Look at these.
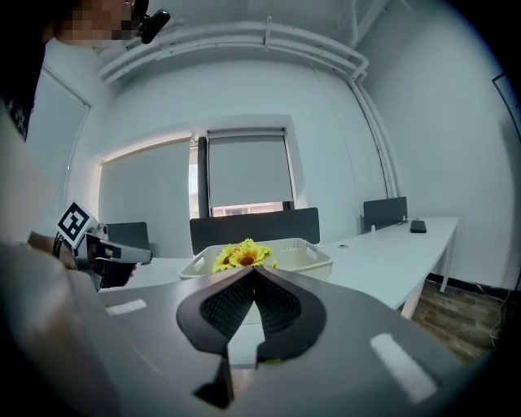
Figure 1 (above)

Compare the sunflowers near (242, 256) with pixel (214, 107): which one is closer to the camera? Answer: the sunflowers near (242, 256)
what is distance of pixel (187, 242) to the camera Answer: 84.0cm
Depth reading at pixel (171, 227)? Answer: 83.2cm
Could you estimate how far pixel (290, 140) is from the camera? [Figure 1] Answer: 95.7cm
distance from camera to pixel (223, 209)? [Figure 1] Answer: 100.1cm
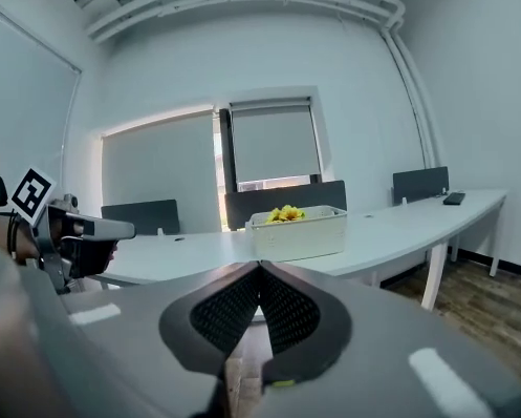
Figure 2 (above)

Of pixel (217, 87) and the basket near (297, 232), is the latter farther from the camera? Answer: nope
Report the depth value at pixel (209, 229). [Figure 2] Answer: 121.0cm
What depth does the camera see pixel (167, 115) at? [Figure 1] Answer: 76.2cm
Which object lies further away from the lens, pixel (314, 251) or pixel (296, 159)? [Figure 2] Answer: pixel (296, 159)
